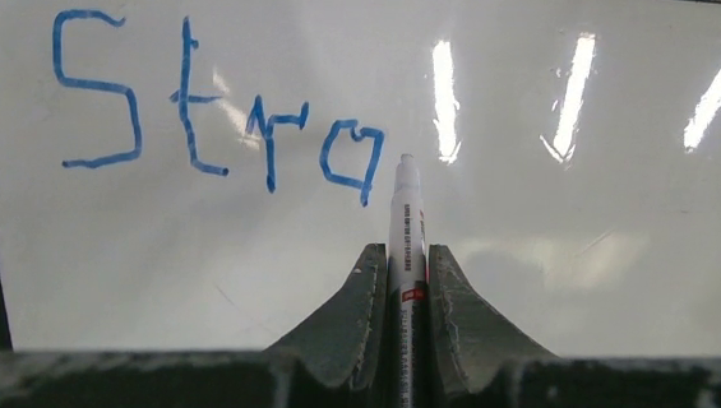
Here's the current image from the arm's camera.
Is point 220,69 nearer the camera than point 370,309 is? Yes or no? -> no
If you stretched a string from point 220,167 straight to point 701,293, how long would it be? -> 9.3 inches
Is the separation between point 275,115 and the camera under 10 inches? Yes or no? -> yes
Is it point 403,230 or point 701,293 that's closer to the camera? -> point 403,230
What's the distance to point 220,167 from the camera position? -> 8.8 inches
